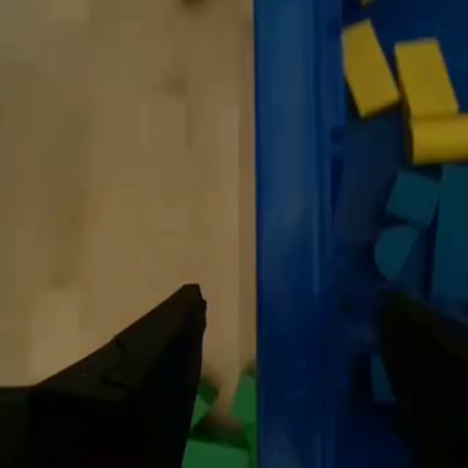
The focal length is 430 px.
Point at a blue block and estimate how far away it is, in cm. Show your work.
Position in the image: (462, 202)
Opposite edges: (454, 300), (466, 166)
Span in pixels = sqrt((466 - 454)**2 + (300 - 166)**2) = 135 px
Real span ~ 8.8 cm
Distance = focal length * real span / span in pixels = 430 * 8.8 / 135 = 28.0 cm
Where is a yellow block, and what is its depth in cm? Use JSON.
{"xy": [369, 78], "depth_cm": 29.1}
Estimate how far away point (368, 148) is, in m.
0.297
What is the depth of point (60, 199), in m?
0.342
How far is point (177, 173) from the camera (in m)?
0.328
